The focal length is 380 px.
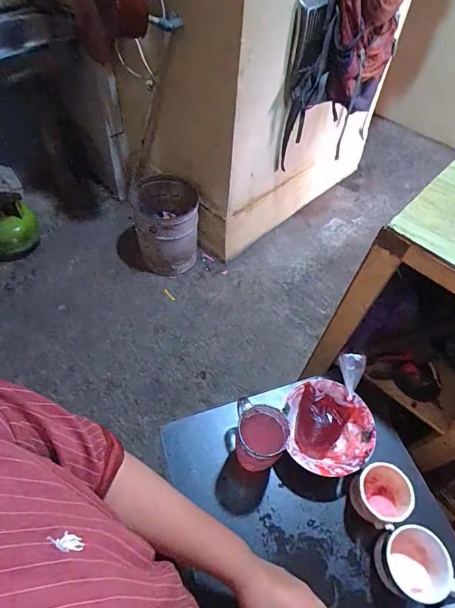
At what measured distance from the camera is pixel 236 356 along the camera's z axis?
164.0 centimetres

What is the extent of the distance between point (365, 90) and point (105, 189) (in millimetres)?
1398

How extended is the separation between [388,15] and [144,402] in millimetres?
1704

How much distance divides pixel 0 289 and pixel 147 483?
1.757 m

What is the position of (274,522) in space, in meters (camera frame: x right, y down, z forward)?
(0.074, 0.338, 0.590)

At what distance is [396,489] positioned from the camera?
0.609 metres

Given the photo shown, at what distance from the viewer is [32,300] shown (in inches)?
72.31

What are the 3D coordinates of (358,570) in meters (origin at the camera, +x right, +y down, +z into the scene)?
(0.193, 0.392, 0.561)

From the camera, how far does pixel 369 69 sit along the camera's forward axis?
1486mm

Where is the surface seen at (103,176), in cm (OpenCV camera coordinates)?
(-67.6, -69.0, 207.3)

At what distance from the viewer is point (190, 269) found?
188.7cm

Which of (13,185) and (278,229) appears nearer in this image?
(13,185)

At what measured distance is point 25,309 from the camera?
1.808 metres

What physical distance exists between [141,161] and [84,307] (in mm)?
781

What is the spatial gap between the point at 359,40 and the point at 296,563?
1.587m

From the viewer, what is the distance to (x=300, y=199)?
2.127m

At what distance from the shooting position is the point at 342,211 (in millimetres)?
2265

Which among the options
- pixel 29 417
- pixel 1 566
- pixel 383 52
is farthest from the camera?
pixel 383 52

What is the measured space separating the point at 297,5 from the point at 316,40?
0.137m

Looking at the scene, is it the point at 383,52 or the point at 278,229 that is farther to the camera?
the point at 278,229

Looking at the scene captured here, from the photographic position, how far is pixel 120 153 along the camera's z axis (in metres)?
1.942

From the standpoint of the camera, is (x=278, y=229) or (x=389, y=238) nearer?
(x=389, y=238)

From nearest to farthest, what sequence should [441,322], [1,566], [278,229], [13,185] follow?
[1,566] < [441,322] < [13,185] < [278,229]
